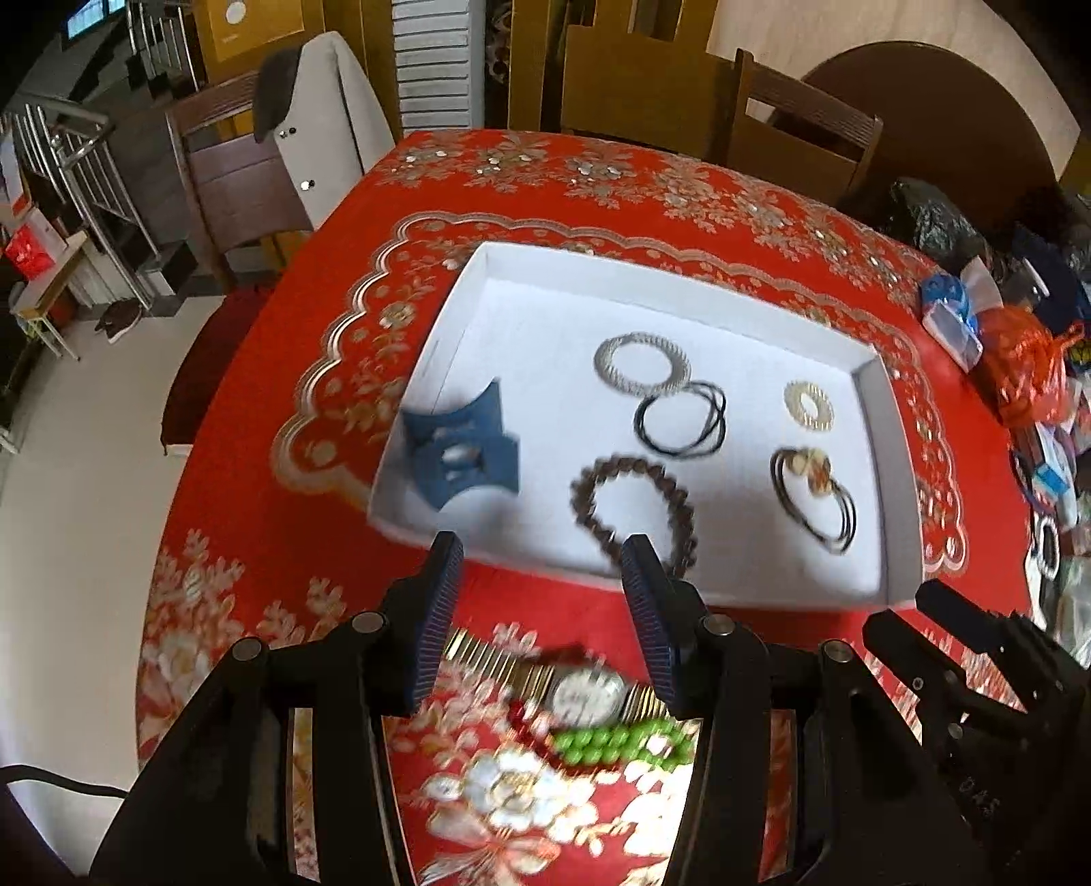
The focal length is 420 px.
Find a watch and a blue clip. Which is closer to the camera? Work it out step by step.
Watch: pixel (585, 696), depth ≈ 16.8 cm
Blue clip: pixel (468, 459), depth ≈ 21.4 cm
Compare the depths: 16.8 < 21.4
Closer to the camera: watch
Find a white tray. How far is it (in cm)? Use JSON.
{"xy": [524, 318], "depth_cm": 28.0}
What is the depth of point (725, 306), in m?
0.278
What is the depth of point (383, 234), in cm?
32.5
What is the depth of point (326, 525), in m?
0.210
